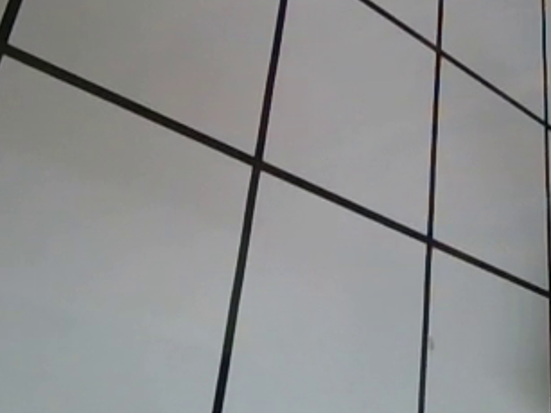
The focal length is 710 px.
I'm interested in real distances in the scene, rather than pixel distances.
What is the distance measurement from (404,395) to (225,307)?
0.094 meters

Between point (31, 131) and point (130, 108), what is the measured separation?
0.115 ft

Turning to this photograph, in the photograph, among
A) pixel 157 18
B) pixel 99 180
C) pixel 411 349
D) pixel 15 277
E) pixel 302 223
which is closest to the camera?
pixel 15 277

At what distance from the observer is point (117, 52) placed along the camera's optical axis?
9.11 inches

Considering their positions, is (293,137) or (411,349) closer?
(293,137)

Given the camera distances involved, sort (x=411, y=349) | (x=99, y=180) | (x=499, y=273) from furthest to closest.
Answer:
(x=499, y=273)
(x=411, y=349)
(x=99, y=180)

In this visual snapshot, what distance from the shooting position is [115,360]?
215 mm

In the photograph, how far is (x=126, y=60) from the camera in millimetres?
233

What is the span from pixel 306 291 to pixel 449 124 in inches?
5.09

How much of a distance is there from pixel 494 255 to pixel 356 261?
0.097 meters

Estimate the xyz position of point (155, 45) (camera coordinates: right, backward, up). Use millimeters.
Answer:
(-42, -242, 56)

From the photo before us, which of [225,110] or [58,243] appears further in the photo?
[225,110]

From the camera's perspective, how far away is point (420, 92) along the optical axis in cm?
33.7

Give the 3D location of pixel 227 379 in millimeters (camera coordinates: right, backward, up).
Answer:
(-16, -239, -56)

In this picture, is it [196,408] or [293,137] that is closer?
[196,408]

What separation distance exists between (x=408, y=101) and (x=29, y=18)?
180mm

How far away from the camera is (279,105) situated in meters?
0.275

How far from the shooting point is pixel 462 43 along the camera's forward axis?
0.369m

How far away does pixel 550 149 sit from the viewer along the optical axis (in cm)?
40.7

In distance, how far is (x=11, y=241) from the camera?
20.0 centimetres

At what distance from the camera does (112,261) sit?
219 millimetres

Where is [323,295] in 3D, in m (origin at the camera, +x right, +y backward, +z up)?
(0.018, -0.273, -0.033)

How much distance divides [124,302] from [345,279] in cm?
9.6
